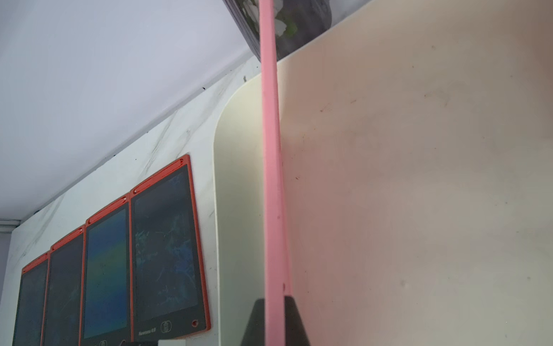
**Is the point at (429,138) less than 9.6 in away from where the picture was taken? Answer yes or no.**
Yes.

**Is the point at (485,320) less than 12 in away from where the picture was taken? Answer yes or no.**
Yes.

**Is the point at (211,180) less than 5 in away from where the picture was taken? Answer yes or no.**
No.

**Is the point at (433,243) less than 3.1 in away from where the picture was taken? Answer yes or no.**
No.

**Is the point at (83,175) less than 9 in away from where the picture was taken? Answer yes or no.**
No.

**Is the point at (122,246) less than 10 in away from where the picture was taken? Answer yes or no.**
No.

